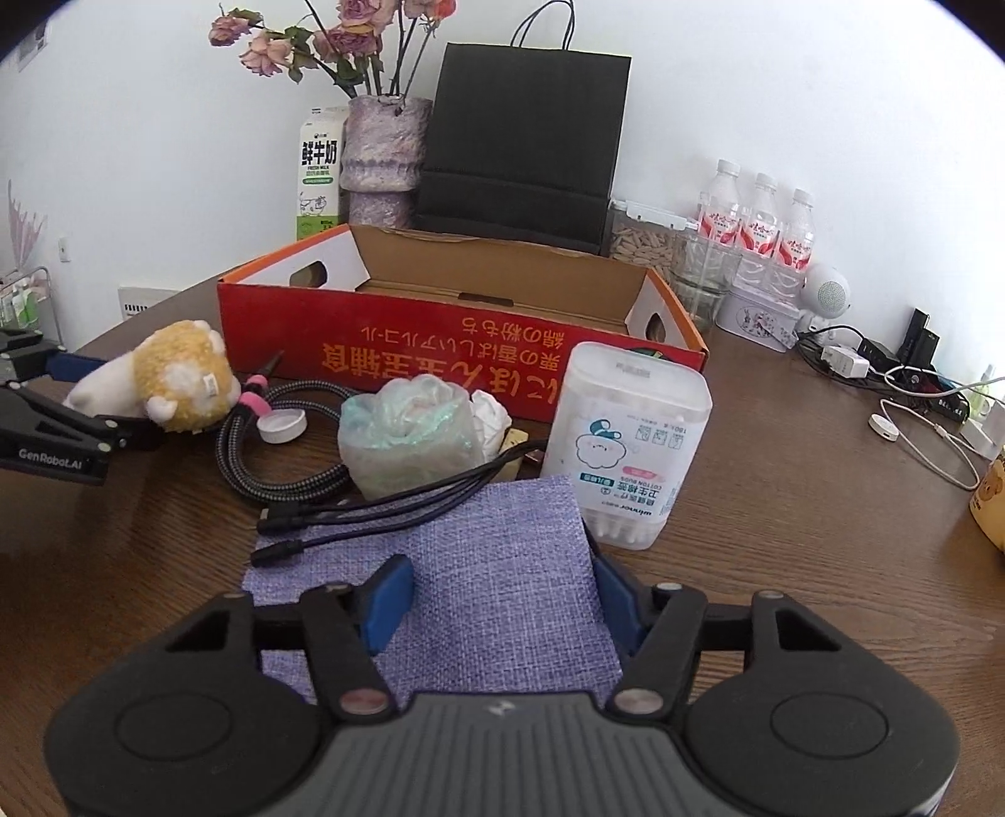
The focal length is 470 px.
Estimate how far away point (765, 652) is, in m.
0.064
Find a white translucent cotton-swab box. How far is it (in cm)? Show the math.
Position in the image: (625, 440)
Edge pixels: (551, 427), (689, 466)
Apparent span = √((689 - 551)² + (466 - 427)²) = 143 px
Real span ≈ 6.3 cm
Distance from the camera = focal length · real span / apparent span = 470 · 6.3 / 143 = 20.7 cm
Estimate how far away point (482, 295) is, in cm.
47.8
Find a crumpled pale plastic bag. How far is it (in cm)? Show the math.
Position in the image: (409, 434)
Edge pixels: (339, 453), (473, 413)
Apparent span = √((473 - 339)² + (453 - 413)²) = 140 px
Real span ≈ 6.1 cm
Distance from the camera = focal length · real span / apparent span = 470 · 6.1 / 140 = 20.5 cm
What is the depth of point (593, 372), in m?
0.185
